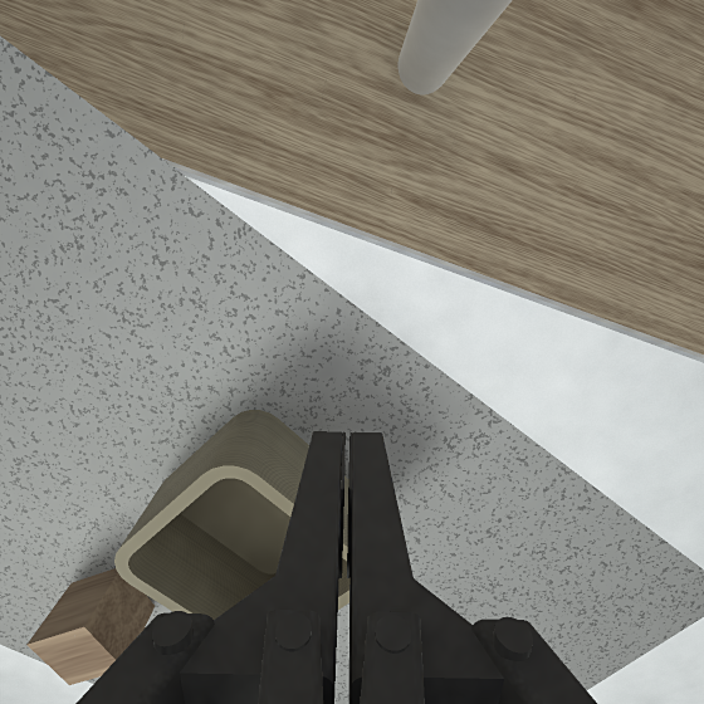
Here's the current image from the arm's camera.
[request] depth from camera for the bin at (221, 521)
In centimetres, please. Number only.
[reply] 26.9
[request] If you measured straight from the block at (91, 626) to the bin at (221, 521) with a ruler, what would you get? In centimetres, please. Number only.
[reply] 9.6
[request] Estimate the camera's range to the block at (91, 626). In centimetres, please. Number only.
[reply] 25.2
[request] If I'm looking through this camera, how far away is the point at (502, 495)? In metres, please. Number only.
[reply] 0.264
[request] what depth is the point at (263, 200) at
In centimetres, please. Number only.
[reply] 20.1
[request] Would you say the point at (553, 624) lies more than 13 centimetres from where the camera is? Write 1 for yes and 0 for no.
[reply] 1
